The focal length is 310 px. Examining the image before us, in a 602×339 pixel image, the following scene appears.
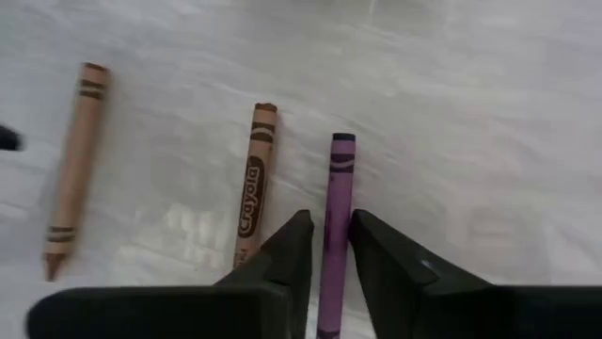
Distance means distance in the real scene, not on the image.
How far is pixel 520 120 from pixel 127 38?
0.14m

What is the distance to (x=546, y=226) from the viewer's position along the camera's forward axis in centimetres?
9.6

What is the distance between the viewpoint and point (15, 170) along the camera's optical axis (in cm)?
12.7

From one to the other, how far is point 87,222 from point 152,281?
36 mm

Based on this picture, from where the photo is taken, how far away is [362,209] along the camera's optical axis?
0.345ft

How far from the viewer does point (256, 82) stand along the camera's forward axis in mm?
110

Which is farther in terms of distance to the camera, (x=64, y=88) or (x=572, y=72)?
(x=64, y=88)

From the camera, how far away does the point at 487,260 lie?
0.325 feet

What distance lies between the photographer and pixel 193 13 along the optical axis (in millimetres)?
114

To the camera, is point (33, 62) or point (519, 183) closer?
point (519, 183)

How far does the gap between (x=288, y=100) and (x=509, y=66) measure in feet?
0.24

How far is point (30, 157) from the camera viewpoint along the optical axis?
0.13 m

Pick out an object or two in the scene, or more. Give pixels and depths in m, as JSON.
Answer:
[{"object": "tan crayon", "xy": [72, 169], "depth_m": 0.118}, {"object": "brown crayon", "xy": [254, 179], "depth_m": 0.099}, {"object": "purple crayon", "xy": [336, 188], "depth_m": 0.096}]

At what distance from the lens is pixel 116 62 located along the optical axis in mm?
119

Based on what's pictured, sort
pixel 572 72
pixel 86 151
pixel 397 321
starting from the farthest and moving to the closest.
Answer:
1. pixel 86 151
2. pixel 572 72
3. pixel 397 321

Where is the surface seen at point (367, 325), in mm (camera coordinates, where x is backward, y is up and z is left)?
(-104, -53, -22)

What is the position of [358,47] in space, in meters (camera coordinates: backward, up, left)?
(-0.105, 0.043, -0.019)
